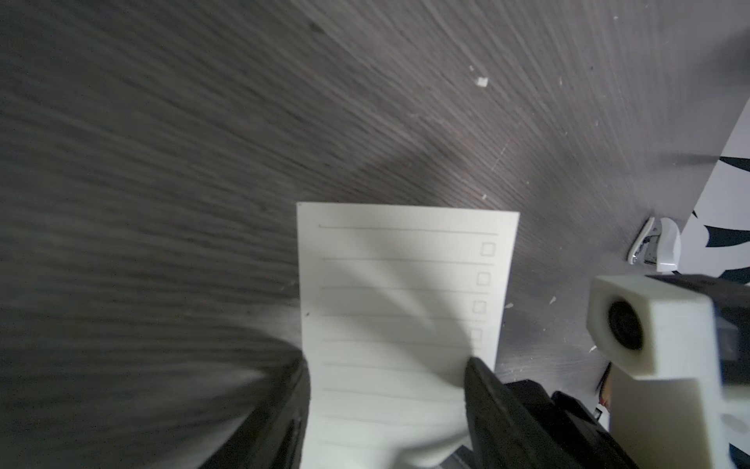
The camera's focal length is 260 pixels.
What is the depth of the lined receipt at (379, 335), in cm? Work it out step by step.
True size ~ 6.9 cm
Opposite edges: (301, 335), (499, 335)
Size in pixels = 499 - 301 = 198 px
Distance = focal length * true size / size in pixels = 260 * 6.9 / 198 = 9.1 cm
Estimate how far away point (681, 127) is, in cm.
26.4
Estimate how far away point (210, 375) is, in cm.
7.2
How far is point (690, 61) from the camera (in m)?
0.215
